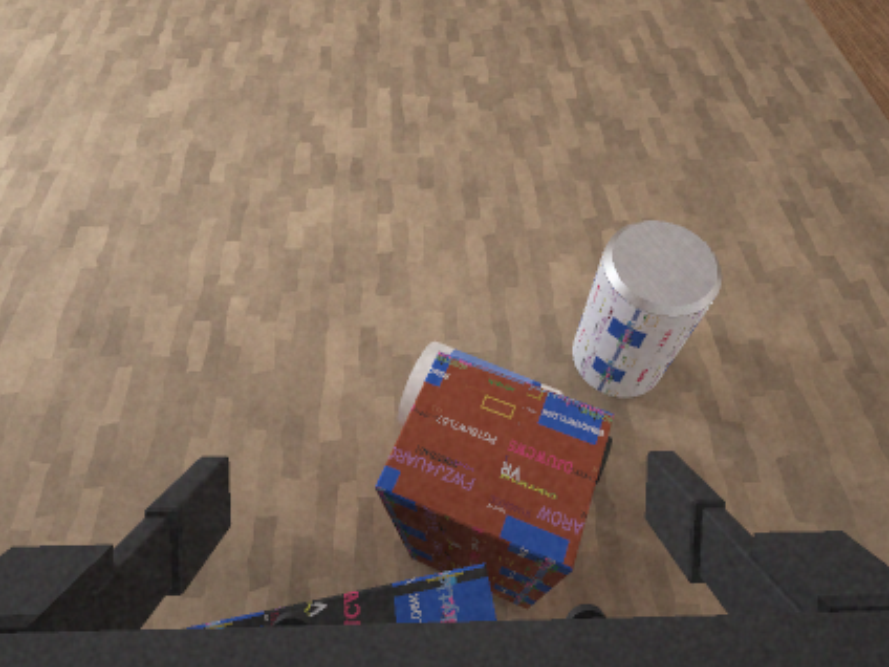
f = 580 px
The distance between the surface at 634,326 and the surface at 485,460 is 14.8 cm.
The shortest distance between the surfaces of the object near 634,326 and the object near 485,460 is 8.6 cm.
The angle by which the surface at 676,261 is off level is 0°.
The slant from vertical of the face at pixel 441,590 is 90°.
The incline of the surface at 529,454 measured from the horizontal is 0°.
